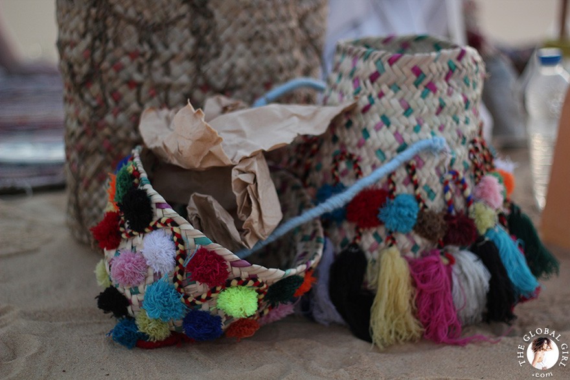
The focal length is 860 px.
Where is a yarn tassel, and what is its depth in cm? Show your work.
Location: (393, 301)
Edge pixels: (393, 246), (393, 343)
Size in the image = 343 − 246 = 97 px
True size ≈ 10.1 cm
Depth = focal length × true size / size in the image = 860 × 10.1 / 97 = 89.5 cm
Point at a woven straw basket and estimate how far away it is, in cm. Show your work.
Location: (394, 123)
Edge pixels: (344, 247), (433, 37)
Size in the image = √((433 − 344)² + (247 − 37)²) = 228 px
True size ≈ 24.7 cm
Depth = focal length × true size / size in the image = 860 × 24.7 / 228 = 93.2 cm
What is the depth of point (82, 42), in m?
1.011
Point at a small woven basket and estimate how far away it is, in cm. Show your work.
Location: (197, 269)
Edge pixels: (96, 271), (315, 265)
Size in the image = √((315 − 96)² + (271 − 265)²) = 219 px
True size ≈ 21.3 cm
Depth = focal length × true size / size in the image = 860 × 21.3 / 219 = 83.6 cm
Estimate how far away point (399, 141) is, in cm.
92.2
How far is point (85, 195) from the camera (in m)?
1.072
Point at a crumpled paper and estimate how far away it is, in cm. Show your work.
Location: (234, 153)
Edge pixels: (180, 176), (353, 106)
Size in the image = √((353 − 180)² + (176 − 106)²) = 187 px
True size ≈ 18.8 cm
Depth = focal length × true size / size in the image = 860 × 18.8 / 187 = 86.5 cm
